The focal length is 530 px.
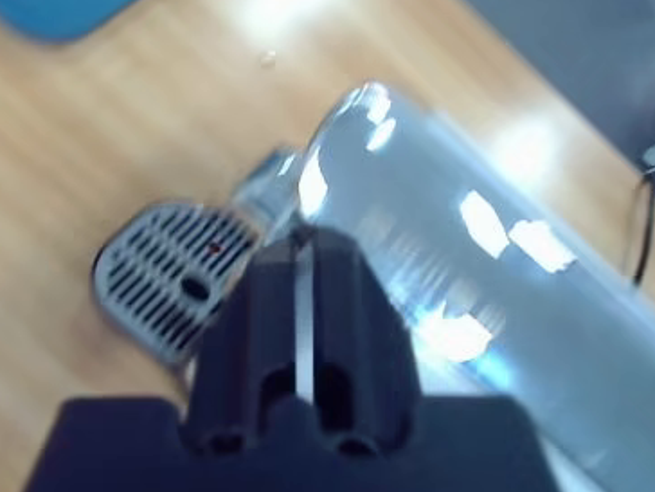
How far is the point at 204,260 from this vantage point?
30.2 cm

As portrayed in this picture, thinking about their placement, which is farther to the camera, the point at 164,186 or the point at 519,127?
the point at 519,127

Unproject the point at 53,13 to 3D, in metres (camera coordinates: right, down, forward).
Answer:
(-0.175, -0.148, 0.337)

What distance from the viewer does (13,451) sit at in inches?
10.20

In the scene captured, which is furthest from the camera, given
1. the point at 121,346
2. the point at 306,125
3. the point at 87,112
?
the point at 306,125

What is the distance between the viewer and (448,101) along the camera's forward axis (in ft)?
1.471

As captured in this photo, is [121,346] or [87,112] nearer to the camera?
[121,346]

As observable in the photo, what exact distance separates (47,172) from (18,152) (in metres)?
0.020

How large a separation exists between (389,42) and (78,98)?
0.804ft

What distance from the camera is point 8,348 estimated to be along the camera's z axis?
0.893 ft

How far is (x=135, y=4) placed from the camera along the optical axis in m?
0.364

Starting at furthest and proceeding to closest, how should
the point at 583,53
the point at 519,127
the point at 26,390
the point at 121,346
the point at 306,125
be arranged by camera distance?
the point at 583,53, the point at 519,127, the point at 306,125, the point at 121,346, the point at 26,390

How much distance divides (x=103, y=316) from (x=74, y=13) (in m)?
0.199

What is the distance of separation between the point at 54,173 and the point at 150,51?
0.109 meters

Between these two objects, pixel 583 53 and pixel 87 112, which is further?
pixel 583 53

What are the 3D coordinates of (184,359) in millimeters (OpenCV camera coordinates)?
(-79, 63, 288)

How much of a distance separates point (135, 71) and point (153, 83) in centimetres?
1.4

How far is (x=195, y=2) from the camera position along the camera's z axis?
383 millimetres

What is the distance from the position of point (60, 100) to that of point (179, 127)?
0.239ft

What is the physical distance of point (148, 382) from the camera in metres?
0.295

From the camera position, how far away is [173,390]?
0.298 meters

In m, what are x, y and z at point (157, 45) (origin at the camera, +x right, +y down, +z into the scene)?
(-0.115, -0.135, 0.361)

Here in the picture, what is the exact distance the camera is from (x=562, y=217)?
45.9 cm
